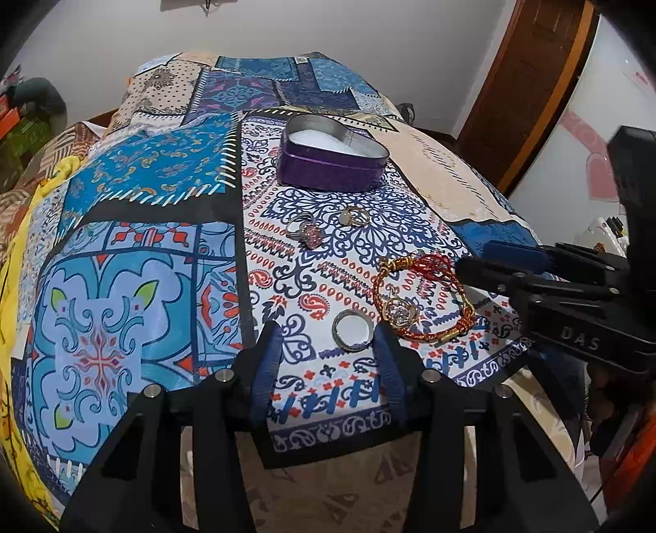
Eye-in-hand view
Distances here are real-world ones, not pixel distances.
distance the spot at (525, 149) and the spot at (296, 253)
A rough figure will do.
Close to 1241 mm.
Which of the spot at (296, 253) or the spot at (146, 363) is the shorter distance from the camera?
Looks like the spot at (146, 363).
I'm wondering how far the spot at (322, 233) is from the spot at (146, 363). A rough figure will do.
Just about 130 mm.
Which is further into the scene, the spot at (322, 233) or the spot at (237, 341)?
The spot at (322, 233) sits farther back.
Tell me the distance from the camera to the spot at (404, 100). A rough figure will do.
It's roughly 1509 mm from the lens.
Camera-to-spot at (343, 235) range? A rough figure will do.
The camera is 166 mm from the spot at (343, 235).
